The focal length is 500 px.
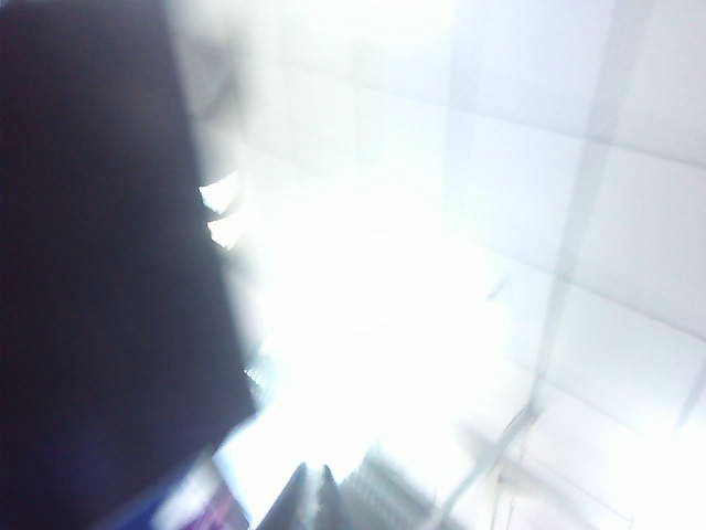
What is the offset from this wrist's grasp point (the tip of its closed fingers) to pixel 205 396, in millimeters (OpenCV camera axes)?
(-211, 145, 610)

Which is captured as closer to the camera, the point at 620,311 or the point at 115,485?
the point at 620,311

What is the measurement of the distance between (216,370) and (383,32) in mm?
495

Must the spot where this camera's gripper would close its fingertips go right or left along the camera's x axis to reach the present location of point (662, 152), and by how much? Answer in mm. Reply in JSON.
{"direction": "right", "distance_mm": 293}

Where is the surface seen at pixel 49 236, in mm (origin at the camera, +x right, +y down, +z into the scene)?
(-301, -28, 484)

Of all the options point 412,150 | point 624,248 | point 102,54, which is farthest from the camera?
point 412,150

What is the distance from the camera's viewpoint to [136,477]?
678 millimetres

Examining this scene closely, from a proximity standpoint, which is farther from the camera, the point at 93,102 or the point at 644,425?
the point at 644,425

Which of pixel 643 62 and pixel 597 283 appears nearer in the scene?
pixel 643 62

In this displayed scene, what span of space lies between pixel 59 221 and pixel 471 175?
45.0 cm

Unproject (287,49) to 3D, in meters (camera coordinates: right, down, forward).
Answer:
(-0.109, -0.314, 0.728)

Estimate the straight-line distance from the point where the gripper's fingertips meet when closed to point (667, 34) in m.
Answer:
0.499

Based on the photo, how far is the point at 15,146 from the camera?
1.432 ft

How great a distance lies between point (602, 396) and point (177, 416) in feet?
1.813

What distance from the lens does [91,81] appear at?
0.452m

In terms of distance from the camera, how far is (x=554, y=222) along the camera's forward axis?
0.571 m

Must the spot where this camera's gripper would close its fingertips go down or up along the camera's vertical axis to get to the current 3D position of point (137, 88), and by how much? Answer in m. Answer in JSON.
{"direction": "up", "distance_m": 0.208}

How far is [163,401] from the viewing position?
658 mm

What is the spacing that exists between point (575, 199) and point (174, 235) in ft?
1.470

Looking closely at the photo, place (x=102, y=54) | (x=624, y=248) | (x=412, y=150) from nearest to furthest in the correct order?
(x=102, y=54), (x=624, y=248), (x=412, y=150)

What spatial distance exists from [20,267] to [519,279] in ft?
1.781

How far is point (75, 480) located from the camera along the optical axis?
2.022 feet

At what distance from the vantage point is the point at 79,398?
57.6 cm

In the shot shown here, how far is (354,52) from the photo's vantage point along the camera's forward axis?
25.75 inches

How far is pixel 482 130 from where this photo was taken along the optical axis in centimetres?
58.2

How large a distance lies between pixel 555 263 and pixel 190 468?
1.932ft

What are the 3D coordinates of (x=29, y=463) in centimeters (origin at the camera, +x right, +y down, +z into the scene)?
(-37.6, 22.2, 56.5)
